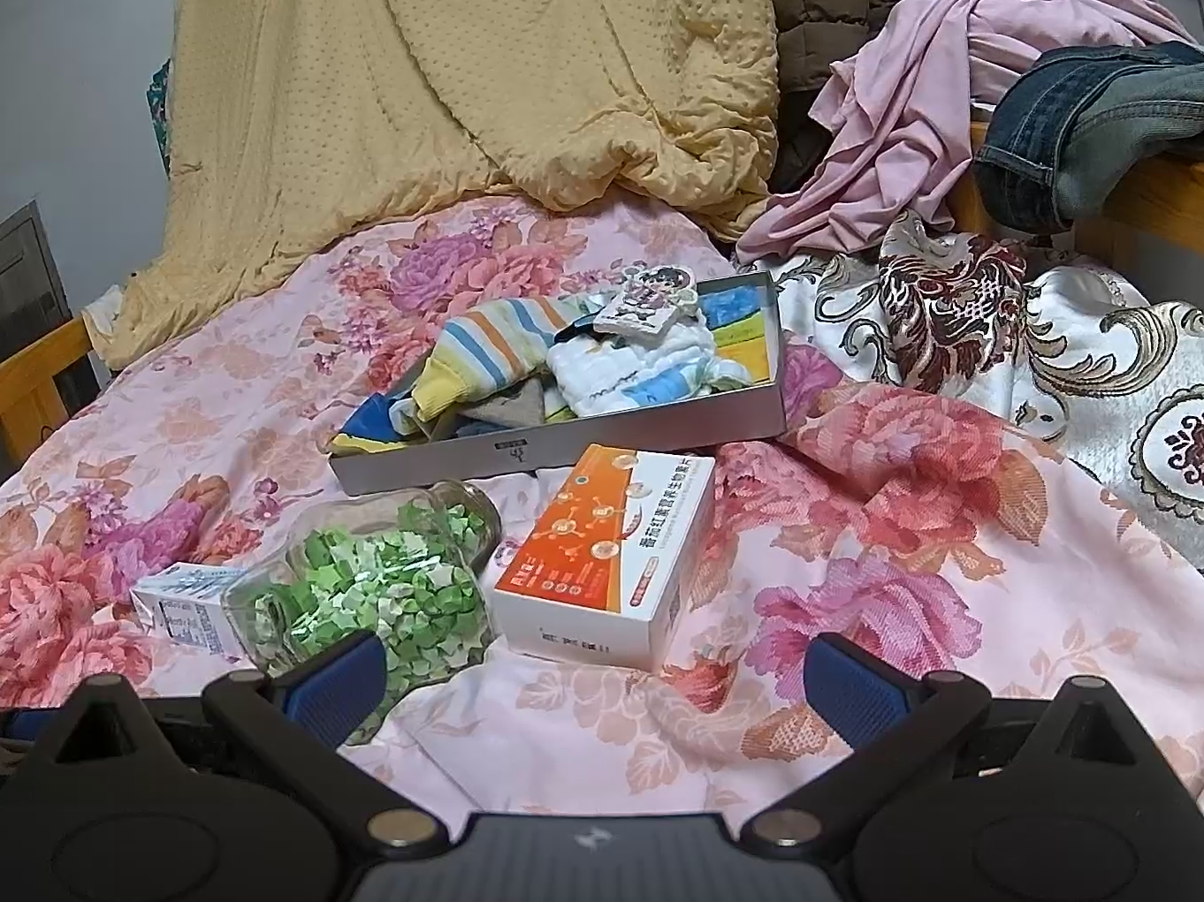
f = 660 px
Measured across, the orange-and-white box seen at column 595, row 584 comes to three inches.
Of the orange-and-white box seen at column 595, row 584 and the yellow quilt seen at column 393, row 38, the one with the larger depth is the yellow quilt.
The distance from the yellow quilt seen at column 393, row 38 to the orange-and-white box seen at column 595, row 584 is forty-two inches.
